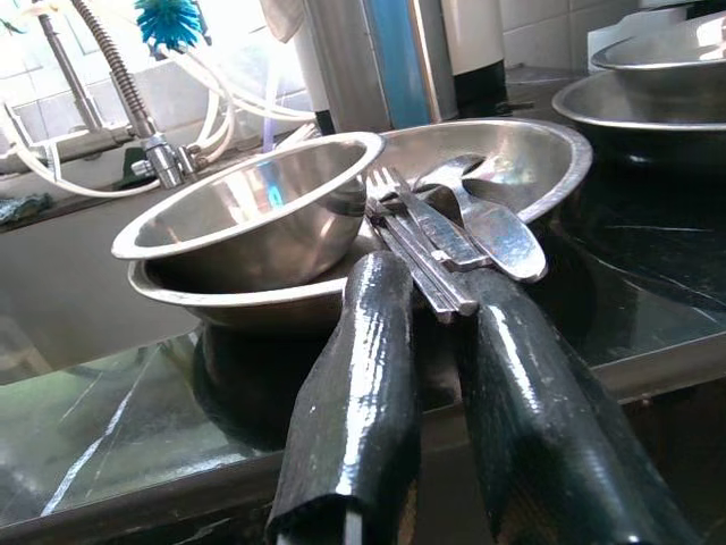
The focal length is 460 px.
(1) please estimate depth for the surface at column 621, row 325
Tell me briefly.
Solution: Roughly 0.125 m.
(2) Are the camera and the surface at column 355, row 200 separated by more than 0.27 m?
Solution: nope
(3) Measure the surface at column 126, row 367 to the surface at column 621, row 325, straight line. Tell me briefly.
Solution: roughly 0.176 m
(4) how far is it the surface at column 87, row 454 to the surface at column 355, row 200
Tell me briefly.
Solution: I get 0.121 m.
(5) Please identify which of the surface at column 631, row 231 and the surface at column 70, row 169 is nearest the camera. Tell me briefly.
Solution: Looks like the surface at column 631, row 231.
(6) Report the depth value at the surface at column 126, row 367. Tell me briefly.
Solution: The surface at column 126, row 367 sits about 0.180 m away.
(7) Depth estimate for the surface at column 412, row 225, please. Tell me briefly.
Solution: 0.150 m.
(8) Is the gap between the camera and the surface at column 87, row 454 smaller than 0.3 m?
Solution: yep
